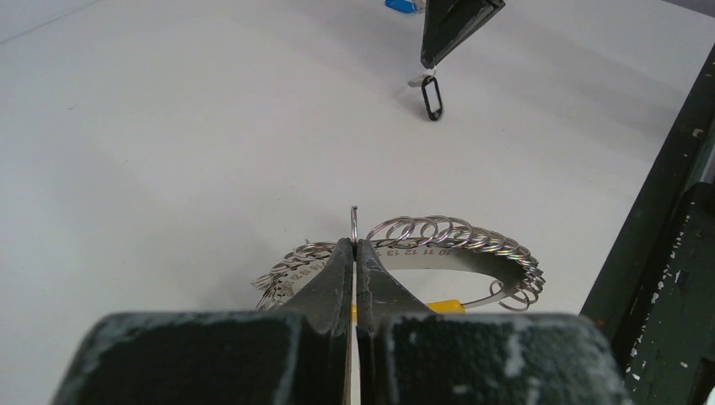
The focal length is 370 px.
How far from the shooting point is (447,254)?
162 millimetres

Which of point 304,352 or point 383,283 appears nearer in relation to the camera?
point 304,352

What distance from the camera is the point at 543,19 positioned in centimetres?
49.1

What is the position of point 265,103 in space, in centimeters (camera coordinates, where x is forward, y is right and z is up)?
(40.2, -10.6, 11.3)

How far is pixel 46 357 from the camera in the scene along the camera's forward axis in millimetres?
262

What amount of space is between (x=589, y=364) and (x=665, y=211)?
410mm

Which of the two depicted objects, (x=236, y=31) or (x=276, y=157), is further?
(x=236, y=31)

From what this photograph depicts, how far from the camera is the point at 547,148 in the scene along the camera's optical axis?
1.216 ft

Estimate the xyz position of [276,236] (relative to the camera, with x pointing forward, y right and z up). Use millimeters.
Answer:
(315, -73, -27)

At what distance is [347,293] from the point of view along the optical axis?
0.298 ft

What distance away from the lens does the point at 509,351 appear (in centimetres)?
3.1

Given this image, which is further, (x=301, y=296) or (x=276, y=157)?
(x=276, y=157)

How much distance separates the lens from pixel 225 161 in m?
0.359

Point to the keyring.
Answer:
(459, 235)

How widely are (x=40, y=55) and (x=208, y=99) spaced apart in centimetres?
23.9

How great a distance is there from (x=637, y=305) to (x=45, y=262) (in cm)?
48.7

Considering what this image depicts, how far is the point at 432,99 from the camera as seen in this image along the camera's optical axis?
40.4 cm

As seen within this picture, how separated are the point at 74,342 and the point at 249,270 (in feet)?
0.440
